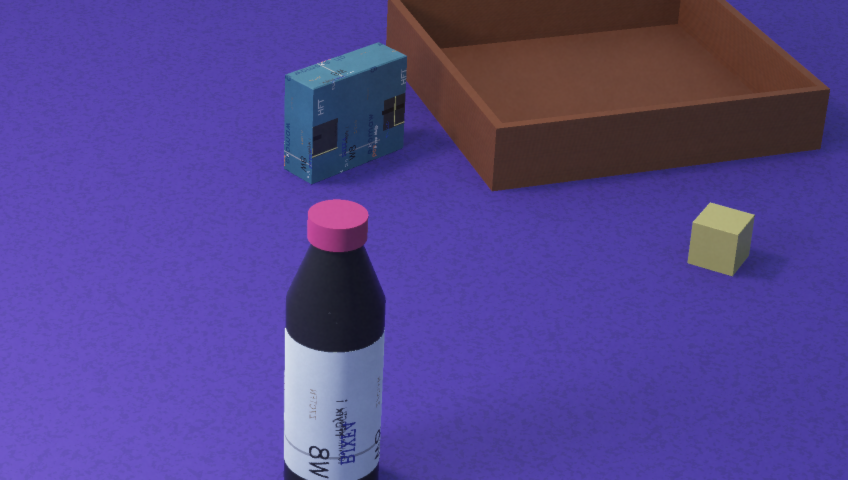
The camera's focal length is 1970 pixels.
The spot at pixel (x=482, y=147) and the bottle located at (x=334, y=351) sit about 1.3 feet from each other.
The spot at pixel (x=801, y=313) and the cube located at (x=721, y=239) sit about 0.2 feet from each other.
The spot at pixel (x=384, y=22) and the box located at (x=344, y=112) sit about 0.9 feet from each other.
The tray located at (x=599, y=74) and the spot at pixel (x=410, y=57) sit about 0.5 feet from each other.
The spot at pixel (x=183, y=93) and the spot at pixel (x=600, y=13) sit about 1.1 feet from each other.
The z-distance from the camera to the box located at (x=344, y=112) is 4.4 feet.
